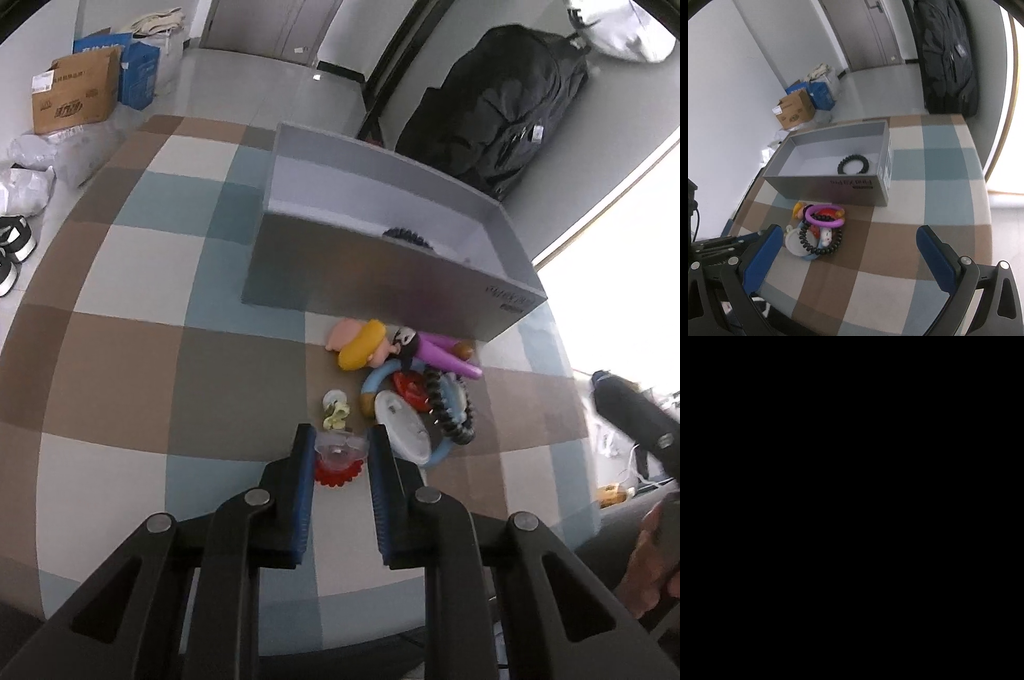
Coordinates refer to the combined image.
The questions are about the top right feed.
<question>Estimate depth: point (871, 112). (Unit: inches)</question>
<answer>46.7</answer>
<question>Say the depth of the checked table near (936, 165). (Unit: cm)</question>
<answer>20.5</answer>
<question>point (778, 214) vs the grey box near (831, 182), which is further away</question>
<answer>point (778, 214)</answer>
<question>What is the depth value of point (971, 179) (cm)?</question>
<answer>17.1</answer>
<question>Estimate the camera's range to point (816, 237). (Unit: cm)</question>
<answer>18.7</answer>
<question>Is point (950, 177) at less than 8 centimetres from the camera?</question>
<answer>no</answer>
